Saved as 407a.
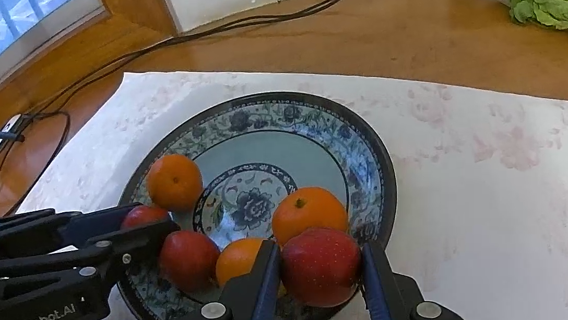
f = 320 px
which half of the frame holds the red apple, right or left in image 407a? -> Left
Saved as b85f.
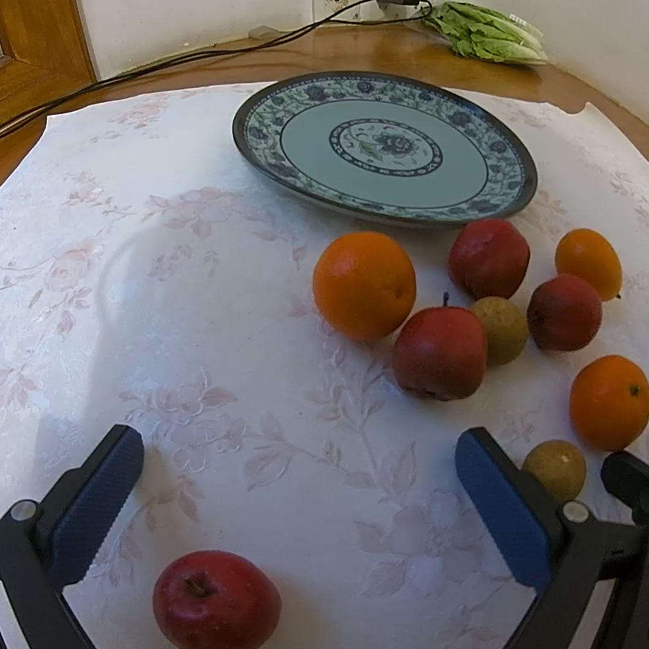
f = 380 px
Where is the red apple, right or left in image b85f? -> Right
